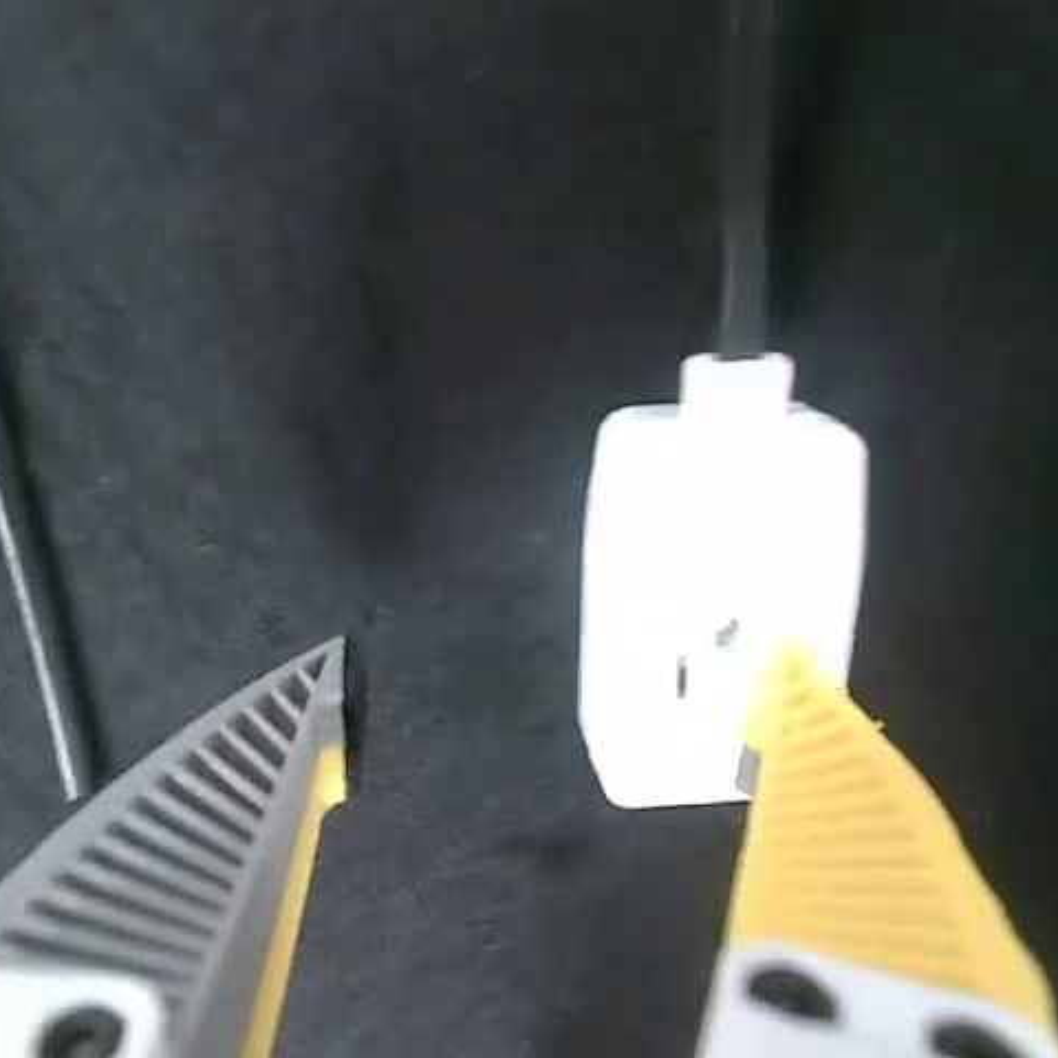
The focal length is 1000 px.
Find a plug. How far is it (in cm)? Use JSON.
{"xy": [726, 494], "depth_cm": 12.1}
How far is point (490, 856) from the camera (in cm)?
15.3
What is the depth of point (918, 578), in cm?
13.5
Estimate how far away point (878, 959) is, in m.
0.078
